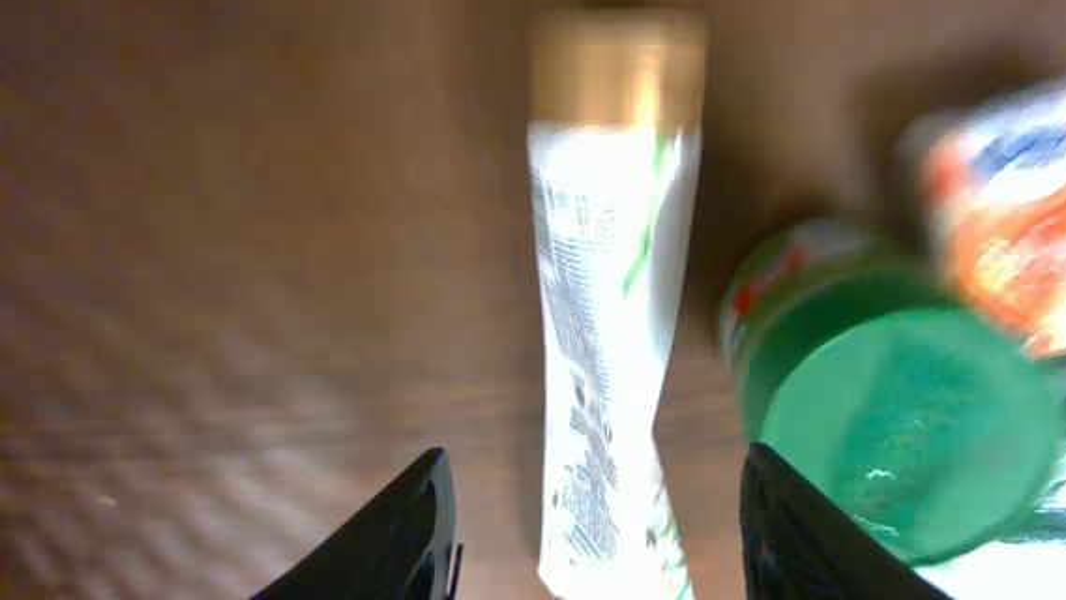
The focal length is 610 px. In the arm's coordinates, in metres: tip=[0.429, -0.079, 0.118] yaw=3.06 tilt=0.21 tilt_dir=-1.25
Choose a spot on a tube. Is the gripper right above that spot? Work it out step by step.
Tube: pixel (619, 59)
Where the gripper would land: (623, 311)
Error right in the picture ≈ -0.002 m
Error up in the picture ≈ 0.067 m
Picture right, in the arm's axes = (cos(yaw), sin(yaw)) = (cos(3.06), sin(3.06)) = (-0.997, 0.082)
Picture up, in the arm's axes = (-sin(yaw), cos(yaw)) = (-0.082, -0.997)
Move = error right × picture right + error up × picture up = -0.002 × (-0.997, 0.082) + 0.067 × (-0.082, -0.997) = (-0.004, -0.067) m
Target = tip + move = (0.429, -0.079) + (-0.004, -0.067) = (0.425, -0.146) m
Distance to move = √((-0.004)² + (-0.067)²) = 0.067 m
Lined up (within 0.02 m)? 0.067 ≥ 0.02, so no
